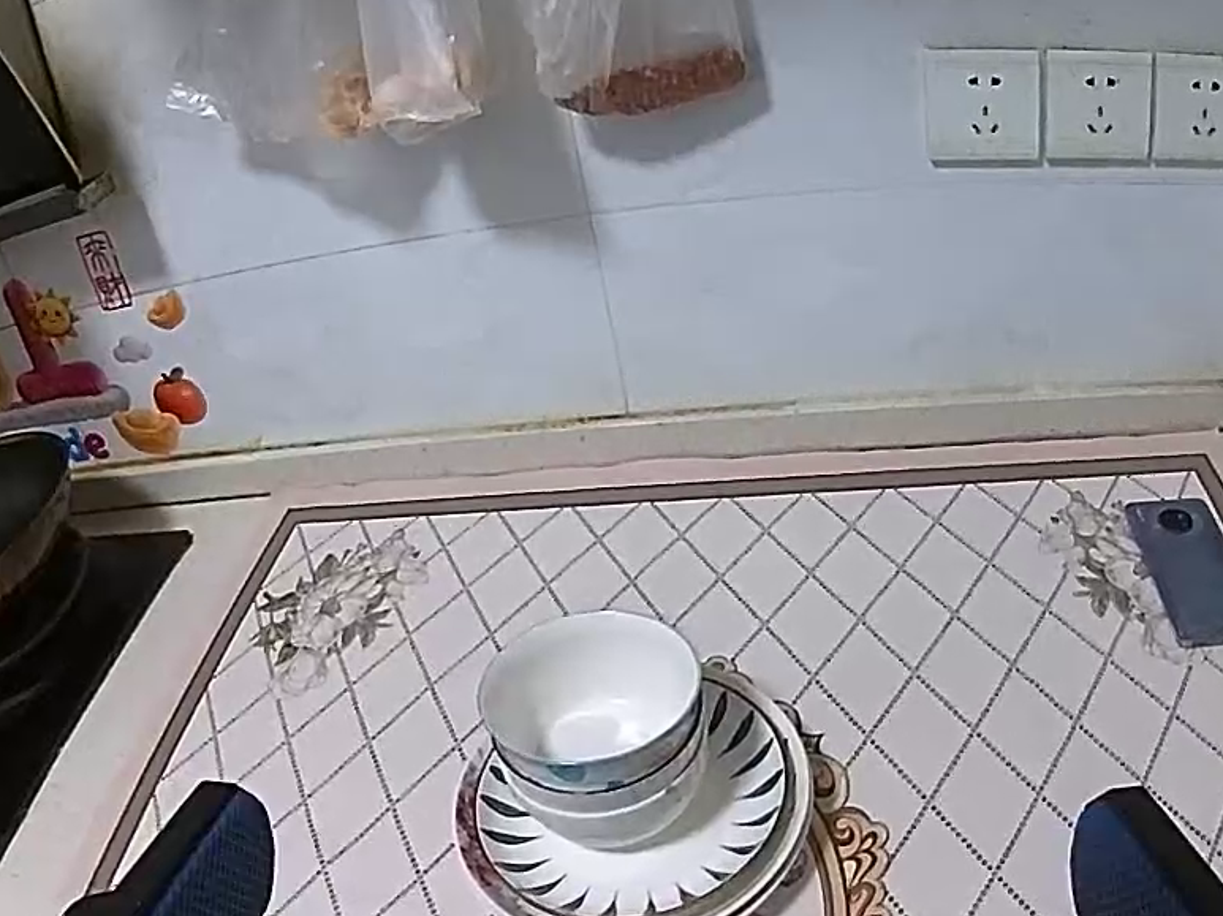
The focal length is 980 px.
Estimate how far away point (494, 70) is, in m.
0.651
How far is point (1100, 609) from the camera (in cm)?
63.7
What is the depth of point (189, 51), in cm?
58.3
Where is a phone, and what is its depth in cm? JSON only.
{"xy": [1207, 598], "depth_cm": 62.0}
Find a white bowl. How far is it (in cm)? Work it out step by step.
Position in the image: (592, 706)
Edge pixels: (487, 726), (701, 678)
Size in the image = √((701 − 487)² + (726 − 678)²) = 219 px
Physical size ≈ 11.4 cm
Distance = focal length × physical size ÷ size in the image = 980 × 11.4 ÷ 219 = 51.0 cm
